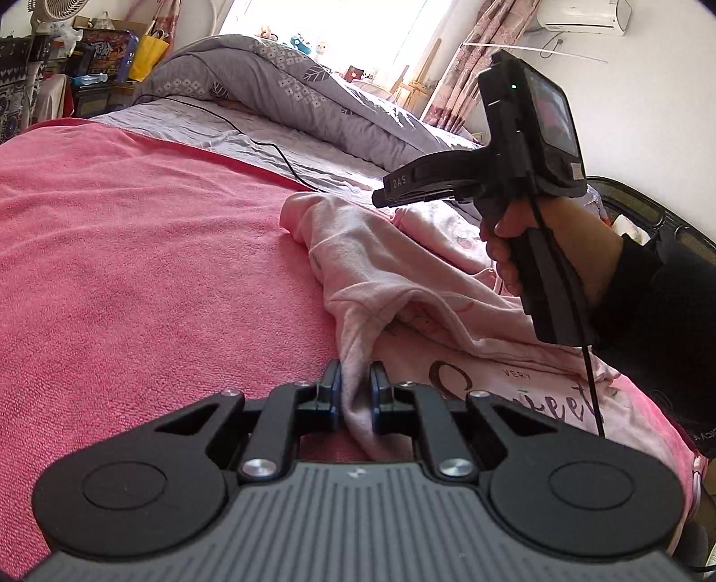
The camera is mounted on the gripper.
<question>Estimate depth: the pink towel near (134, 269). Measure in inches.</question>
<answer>5.8 in</answer>
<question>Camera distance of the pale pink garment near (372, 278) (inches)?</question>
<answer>7.4 in</answer>
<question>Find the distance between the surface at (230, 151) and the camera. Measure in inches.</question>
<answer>18.0 in</answer>
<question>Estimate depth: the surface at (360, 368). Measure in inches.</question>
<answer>5.5 in</answer>
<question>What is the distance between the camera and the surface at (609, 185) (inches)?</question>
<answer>53.2 in</answer>
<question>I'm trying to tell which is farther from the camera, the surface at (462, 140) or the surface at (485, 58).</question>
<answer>the surface at (485, 58)</answer>
